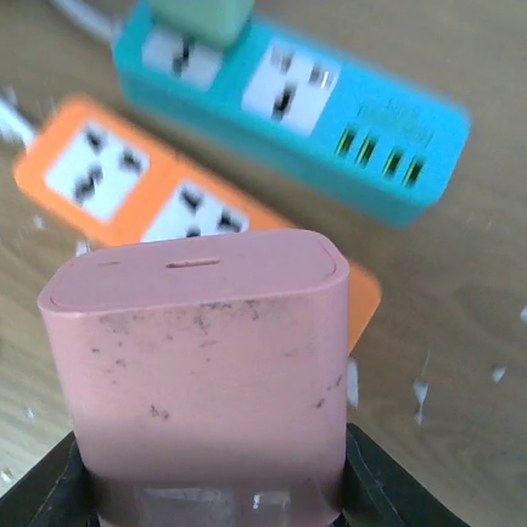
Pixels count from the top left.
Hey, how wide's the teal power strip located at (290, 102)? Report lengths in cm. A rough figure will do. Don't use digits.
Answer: Six centimetres
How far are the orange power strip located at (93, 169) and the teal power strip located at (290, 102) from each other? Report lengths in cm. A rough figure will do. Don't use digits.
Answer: Nine centimetres
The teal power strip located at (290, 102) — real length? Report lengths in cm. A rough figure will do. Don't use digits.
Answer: Sixteen centimetres
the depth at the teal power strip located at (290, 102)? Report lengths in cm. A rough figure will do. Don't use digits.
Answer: Twenty-one centimetres
